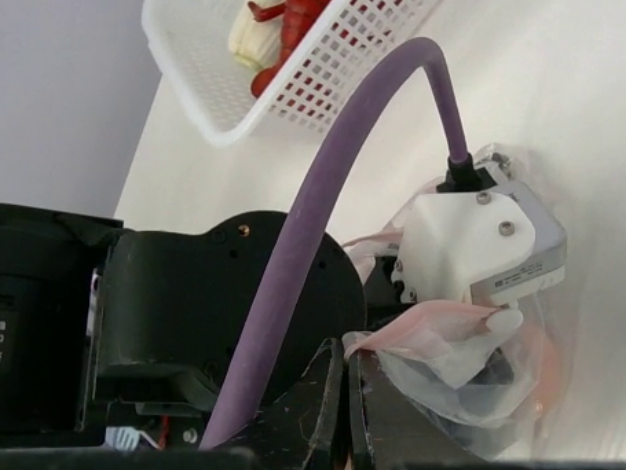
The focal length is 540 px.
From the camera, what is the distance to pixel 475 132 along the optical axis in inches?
15.17

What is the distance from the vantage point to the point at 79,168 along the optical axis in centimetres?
76.8

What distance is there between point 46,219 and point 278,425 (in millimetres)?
152

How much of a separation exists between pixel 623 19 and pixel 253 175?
1.124ft

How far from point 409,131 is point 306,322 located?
1.007ft

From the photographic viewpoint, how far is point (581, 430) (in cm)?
28.6

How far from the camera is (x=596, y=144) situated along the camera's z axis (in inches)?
12.68

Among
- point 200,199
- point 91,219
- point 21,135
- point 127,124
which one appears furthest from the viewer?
point 127,124

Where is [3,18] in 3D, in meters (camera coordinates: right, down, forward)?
(-0.357, -0.250, 0.675)

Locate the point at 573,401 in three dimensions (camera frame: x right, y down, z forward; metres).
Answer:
(0.150, 0.096, 0.292)

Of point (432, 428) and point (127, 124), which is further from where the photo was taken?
point (127, 124)

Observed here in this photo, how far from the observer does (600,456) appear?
27.5cm

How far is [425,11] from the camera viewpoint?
0.434 metres

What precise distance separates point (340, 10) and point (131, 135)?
521 millimetres

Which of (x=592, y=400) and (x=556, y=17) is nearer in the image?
(x=592, y=400)

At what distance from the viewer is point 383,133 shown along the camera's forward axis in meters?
0.445

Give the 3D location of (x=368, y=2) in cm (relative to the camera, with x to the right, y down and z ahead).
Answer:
(3.9, -16.2, 38.4)

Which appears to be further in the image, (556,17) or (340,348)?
(556,17)

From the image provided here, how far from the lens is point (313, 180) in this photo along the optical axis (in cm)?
11.4

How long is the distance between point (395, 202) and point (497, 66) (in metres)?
0.123

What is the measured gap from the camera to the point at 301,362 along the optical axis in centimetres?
14.5

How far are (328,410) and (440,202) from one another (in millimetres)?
124

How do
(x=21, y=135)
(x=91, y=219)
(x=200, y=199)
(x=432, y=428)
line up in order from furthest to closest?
(x=21, y=135), (x=200, y=199), (x=91, y=219), (x=432, y=428)
